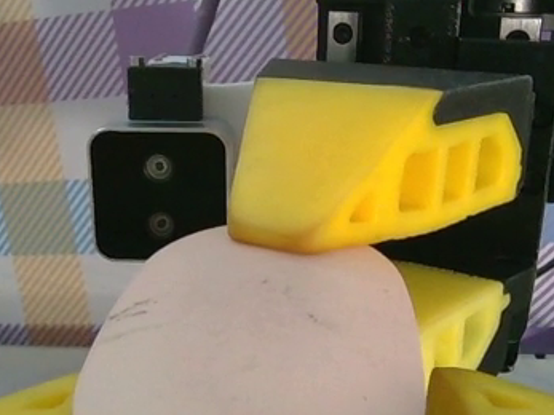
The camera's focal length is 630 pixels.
**Question:** Let me know whether the case at 248,390 is farther from the camera than 0.2 m.
1) Yes 2) No
**Answer:** 2) No

**Question:** More than 0.05 m between the camera and the spot at 152,407?
1) Yes 2) No
**Answer:** 1) Yes

**Question:** Is the spot at 366,292 less than 0.07 m out from the lens?
1) Yes 2) No
**Answer:** 2) No

**Question:** Which one is deeper in the image, the spot at 122,80 or the spot at 96,355?
1) the spot at 96,355 2) the spot at 122,80
**Answer:** 2) the spot at 122,80

**Question:** Along the viewing direction, how far away is the spot at 324,74?
1) 0.117 m 2) 0.654 m 3) 0.368 m 4) 0.207 m
**Answer:** 1) 0.117 m

